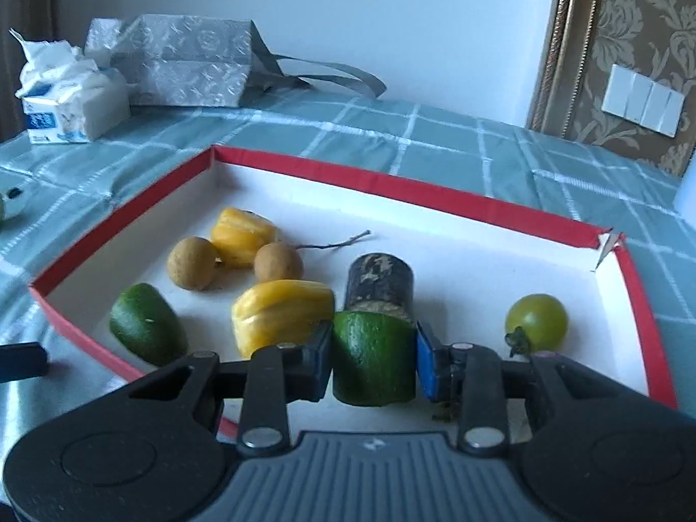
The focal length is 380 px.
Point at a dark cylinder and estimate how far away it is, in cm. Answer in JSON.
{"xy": [382, 282], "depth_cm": 17.1}
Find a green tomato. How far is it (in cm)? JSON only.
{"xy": [537, 323], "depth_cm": 16.9}
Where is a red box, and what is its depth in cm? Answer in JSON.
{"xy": [387, 181], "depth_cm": 26.1}
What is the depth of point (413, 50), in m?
0.607
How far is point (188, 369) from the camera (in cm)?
7.7
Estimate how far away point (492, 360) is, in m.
0.086
